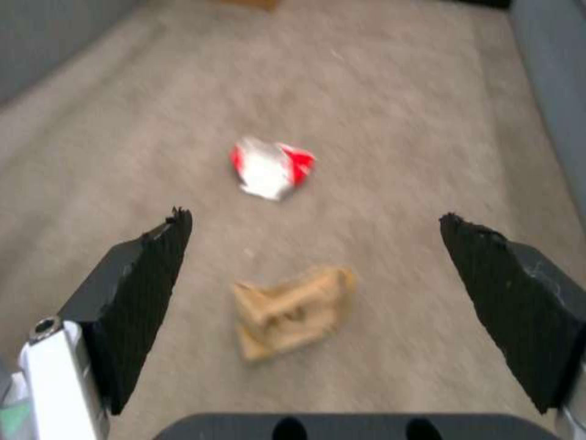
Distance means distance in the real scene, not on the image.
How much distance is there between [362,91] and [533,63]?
49.2 centimetres

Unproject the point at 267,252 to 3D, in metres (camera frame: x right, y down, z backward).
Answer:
(-0.044, 0.040, -0.504)

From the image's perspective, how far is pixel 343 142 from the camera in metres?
0.670

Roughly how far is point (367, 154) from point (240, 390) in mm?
442

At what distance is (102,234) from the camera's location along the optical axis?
0.512 metres

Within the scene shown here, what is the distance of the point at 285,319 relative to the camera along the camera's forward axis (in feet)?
1.319

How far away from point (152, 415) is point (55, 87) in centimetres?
72.2

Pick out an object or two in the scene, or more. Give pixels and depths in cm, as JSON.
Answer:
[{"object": "red-and-white wrapper", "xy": [271, 168], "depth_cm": 57.3}, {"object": "crumpled brown paper", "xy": [293, 311], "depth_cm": 39.5}]

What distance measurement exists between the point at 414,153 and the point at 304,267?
0.346 meters

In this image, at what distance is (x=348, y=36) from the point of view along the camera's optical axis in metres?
0.964

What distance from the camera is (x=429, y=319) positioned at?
17.65 inches

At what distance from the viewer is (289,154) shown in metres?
0.592

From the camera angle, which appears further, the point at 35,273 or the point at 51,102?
the point at 51,102

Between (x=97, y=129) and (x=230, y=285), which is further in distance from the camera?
(x=97, y=129)

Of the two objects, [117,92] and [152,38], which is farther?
[152,38]

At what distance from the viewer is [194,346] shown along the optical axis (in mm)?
414

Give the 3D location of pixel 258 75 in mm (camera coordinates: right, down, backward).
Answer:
(-97, -297, -814)

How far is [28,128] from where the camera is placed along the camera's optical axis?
0.661 metres
